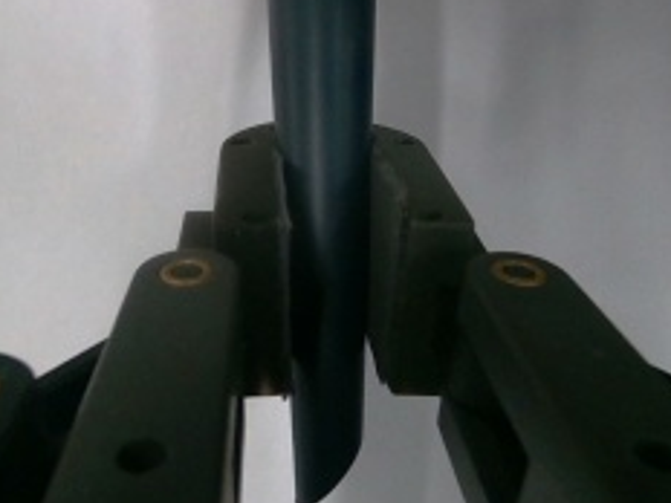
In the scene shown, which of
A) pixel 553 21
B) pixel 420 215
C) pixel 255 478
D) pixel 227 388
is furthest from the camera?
pixel 553 21

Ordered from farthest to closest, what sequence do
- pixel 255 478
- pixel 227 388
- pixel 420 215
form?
pixel 255 478 → pixel 420 215 → pixel 227 388

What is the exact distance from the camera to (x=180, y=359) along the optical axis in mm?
64

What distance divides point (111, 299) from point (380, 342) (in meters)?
0.081

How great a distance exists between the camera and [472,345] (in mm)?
80

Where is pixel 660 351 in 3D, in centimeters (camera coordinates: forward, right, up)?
(14.9, 7.3, -2.2)

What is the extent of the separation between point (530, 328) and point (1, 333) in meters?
0.129

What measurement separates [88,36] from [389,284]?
12.1 cm

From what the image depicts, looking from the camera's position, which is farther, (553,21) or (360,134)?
(553,21)

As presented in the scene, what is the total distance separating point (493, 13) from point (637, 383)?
0.126 metres

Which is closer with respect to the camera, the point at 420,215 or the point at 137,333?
the point at 137,333

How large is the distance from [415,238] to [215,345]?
0.033 meters

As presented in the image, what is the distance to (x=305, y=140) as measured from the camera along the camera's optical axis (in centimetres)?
9.4

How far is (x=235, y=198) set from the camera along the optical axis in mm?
90

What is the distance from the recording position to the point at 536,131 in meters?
0.159

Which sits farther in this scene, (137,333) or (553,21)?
(553,21)

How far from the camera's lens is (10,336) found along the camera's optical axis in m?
0.148

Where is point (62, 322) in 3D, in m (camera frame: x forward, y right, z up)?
(0.149, -0.067, -0.017)

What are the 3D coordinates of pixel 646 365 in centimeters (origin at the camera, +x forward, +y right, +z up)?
(6.8, 3.2, -1.2)

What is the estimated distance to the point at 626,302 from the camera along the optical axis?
0.151 m

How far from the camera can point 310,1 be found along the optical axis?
8.7cm

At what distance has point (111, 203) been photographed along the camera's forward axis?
15.4 cm
